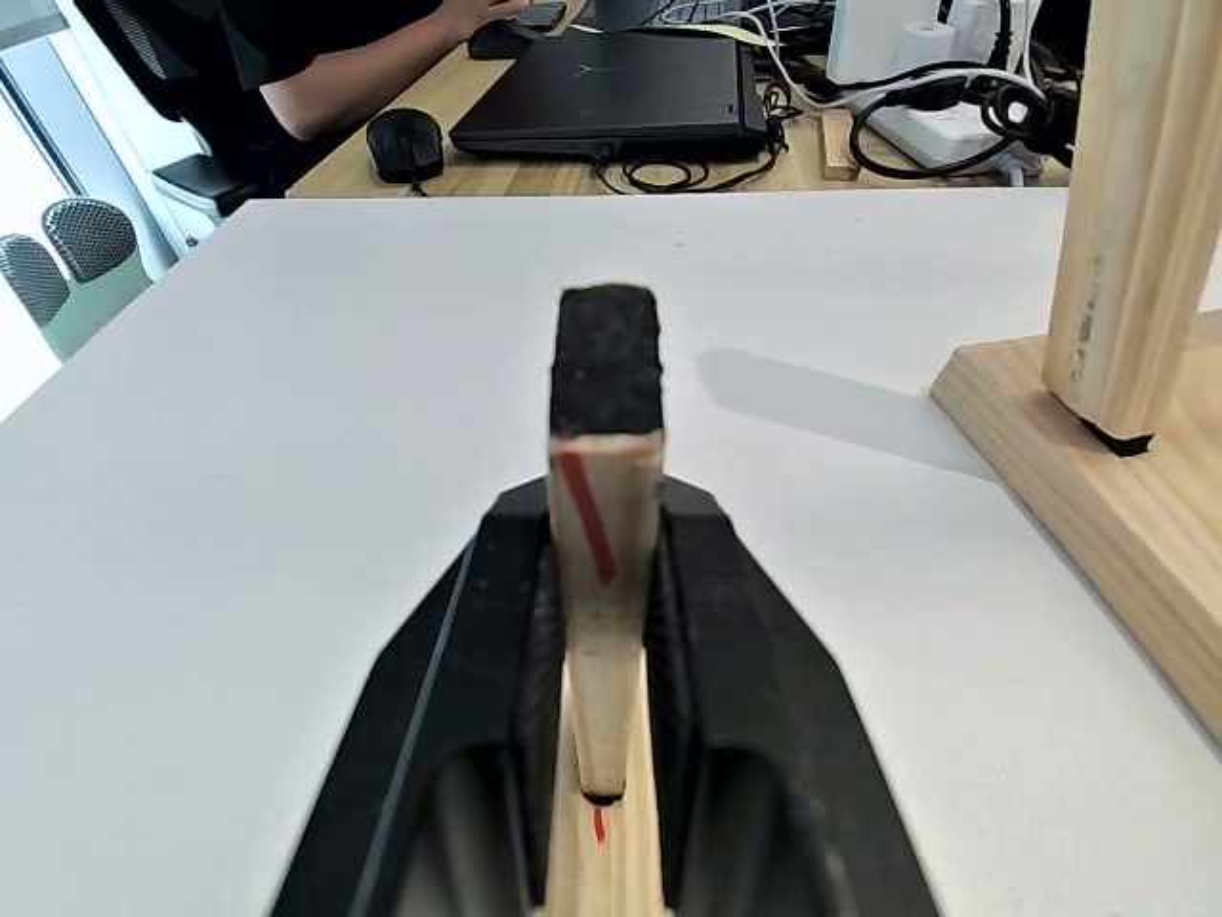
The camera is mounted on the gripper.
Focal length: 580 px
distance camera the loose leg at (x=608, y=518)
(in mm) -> I'd estimate 69 millimetres.
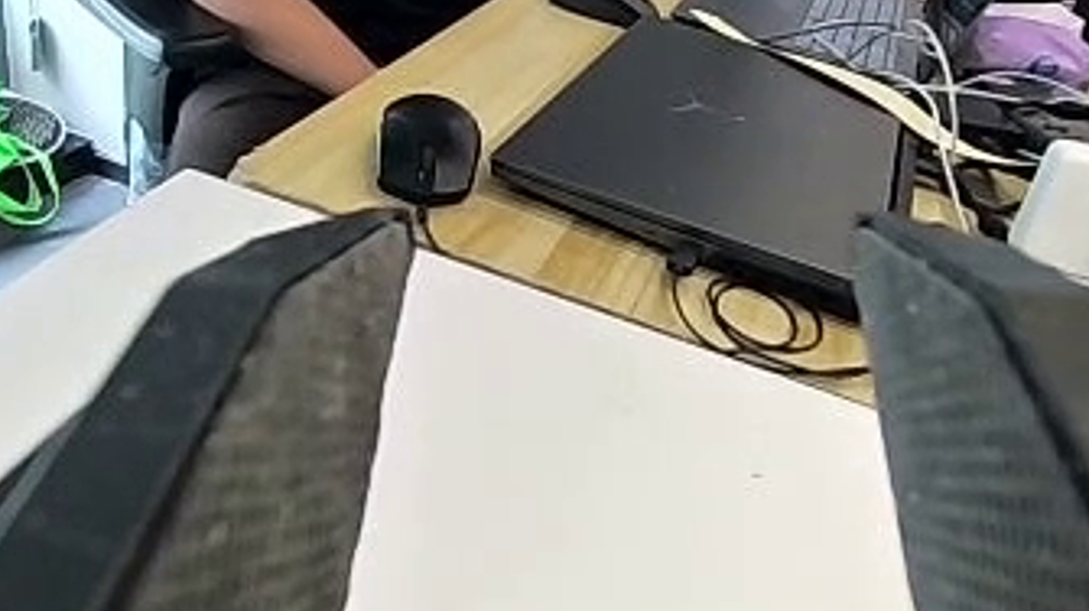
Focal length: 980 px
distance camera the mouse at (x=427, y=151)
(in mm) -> I'd estimate 562 millimetres.
